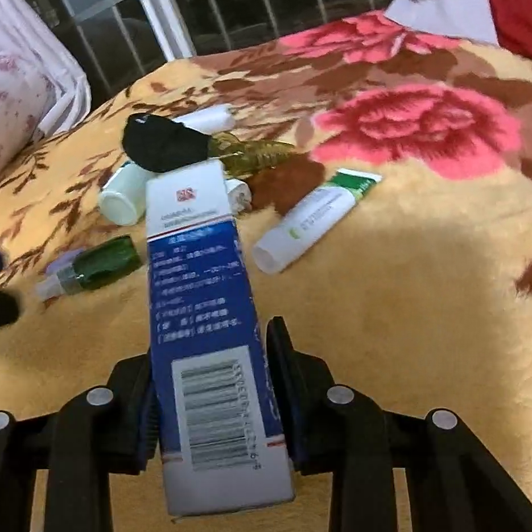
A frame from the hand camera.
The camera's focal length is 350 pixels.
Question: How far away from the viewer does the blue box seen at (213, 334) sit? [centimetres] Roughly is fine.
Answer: 9 centimetres

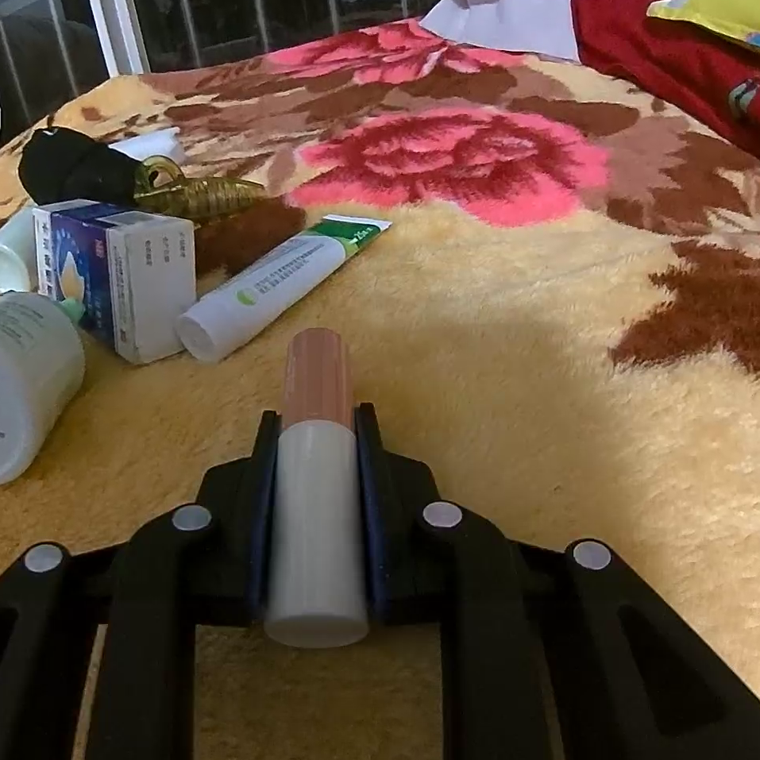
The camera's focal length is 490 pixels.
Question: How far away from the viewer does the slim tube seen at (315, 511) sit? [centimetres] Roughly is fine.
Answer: 8 centimetres

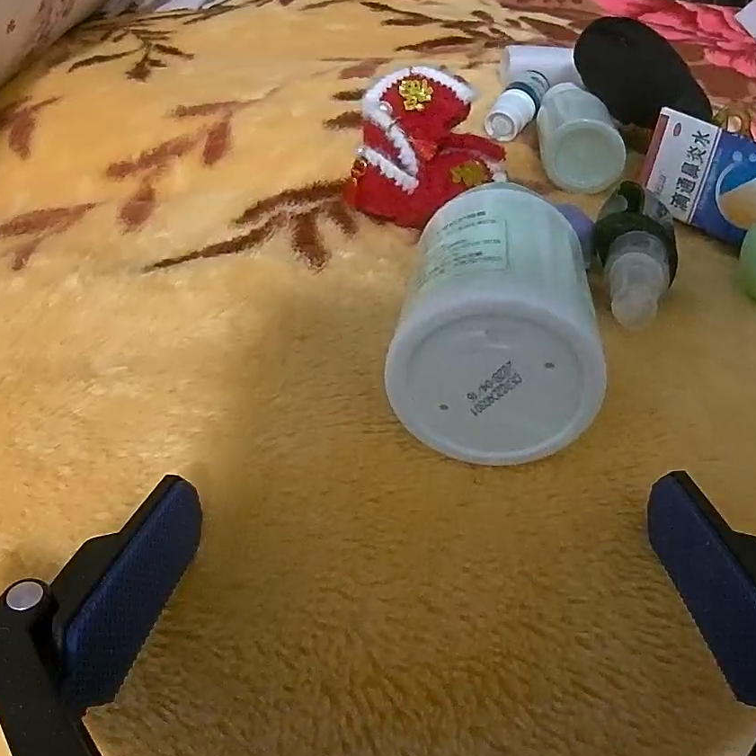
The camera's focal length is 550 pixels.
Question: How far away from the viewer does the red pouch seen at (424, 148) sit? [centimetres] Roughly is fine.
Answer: 21 centimetres

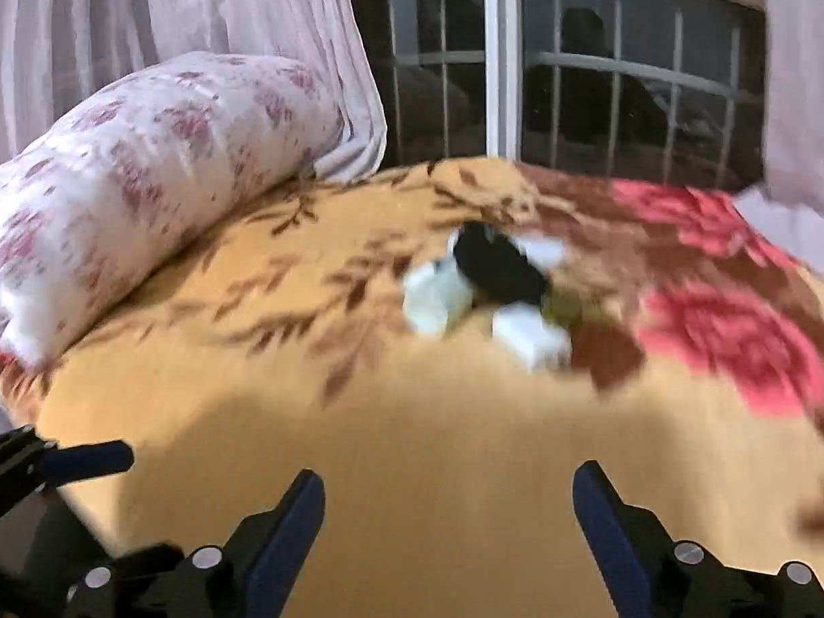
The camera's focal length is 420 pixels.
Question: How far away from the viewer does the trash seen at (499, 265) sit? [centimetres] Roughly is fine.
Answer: 31 centimetres

